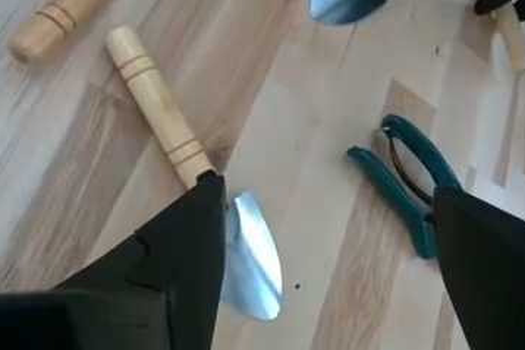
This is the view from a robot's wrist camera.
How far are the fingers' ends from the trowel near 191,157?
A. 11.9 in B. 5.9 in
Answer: B.
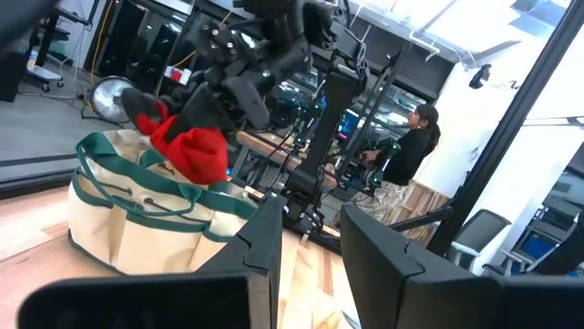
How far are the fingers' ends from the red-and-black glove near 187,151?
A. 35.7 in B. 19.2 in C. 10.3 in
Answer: C.
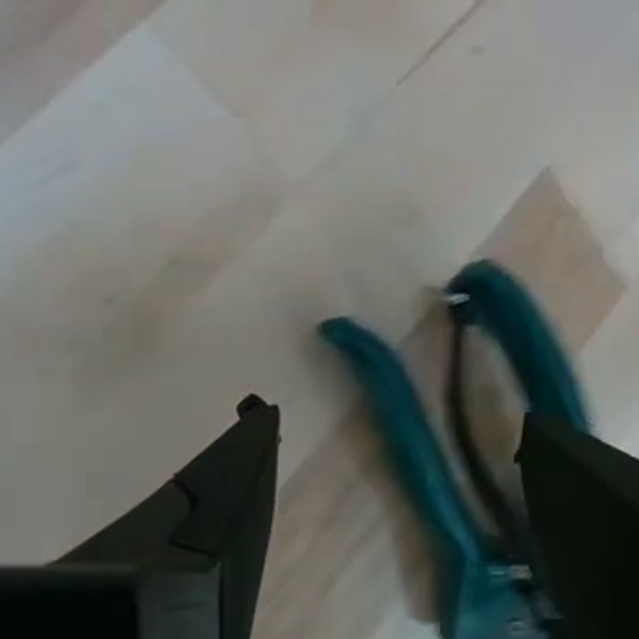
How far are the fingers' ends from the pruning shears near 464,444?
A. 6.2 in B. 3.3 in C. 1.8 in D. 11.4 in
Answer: C.
